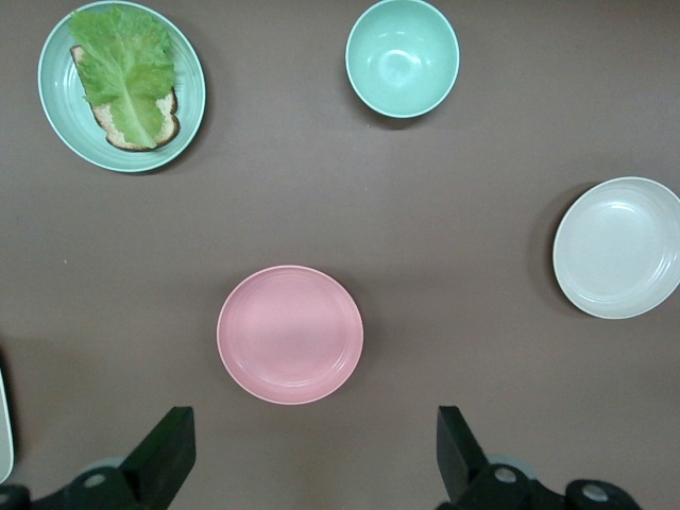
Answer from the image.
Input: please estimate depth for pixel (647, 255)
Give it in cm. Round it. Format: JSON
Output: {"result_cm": 57}
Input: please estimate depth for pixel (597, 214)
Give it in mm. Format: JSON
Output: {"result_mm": 562}
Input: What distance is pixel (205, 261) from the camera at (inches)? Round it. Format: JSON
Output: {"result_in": 22}
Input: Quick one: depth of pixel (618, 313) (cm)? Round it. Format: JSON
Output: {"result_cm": 57}
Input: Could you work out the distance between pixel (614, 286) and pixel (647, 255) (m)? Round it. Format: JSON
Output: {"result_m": 0.06}
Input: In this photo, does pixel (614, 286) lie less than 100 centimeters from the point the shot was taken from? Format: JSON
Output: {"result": true}
